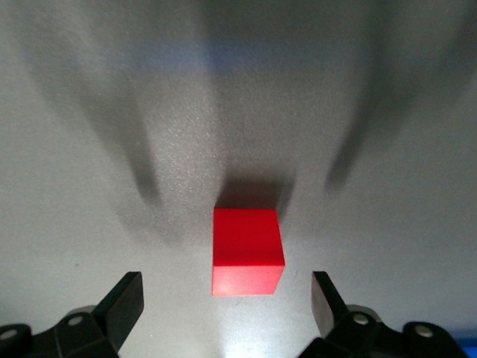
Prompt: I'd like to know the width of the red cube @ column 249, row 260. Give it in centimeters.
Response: Around 3.4 cm across.

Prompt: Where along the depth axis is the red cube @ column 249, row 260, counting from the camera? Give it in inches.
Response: About 5.4 in from the camera.

